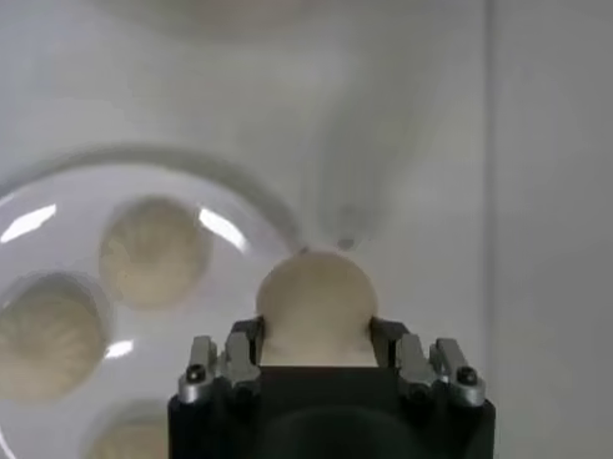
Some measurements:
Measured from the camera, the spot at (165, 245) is 360 millimeters away.
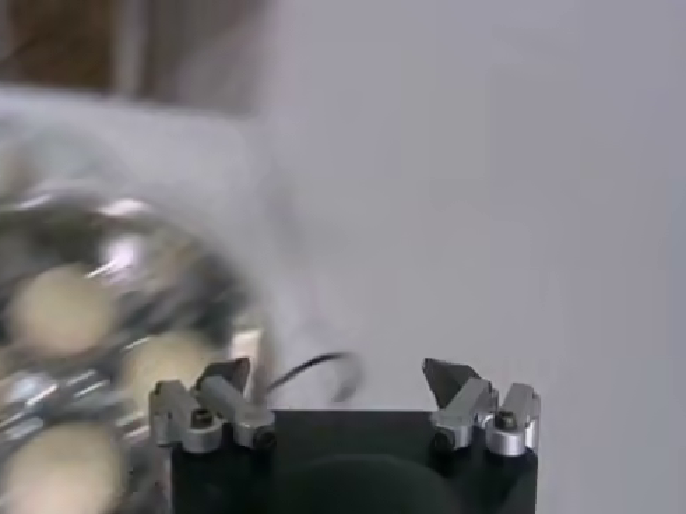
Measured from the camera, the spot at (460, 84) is 473 millimeters away.
